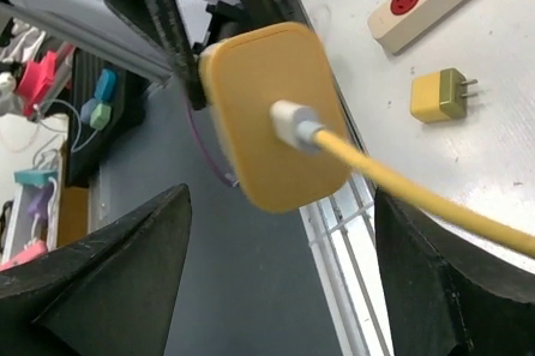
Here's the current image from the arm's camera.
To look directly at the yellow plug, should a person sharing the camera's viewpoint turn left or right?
right
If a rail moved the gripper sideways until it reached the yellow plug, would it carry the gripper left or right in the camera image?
right
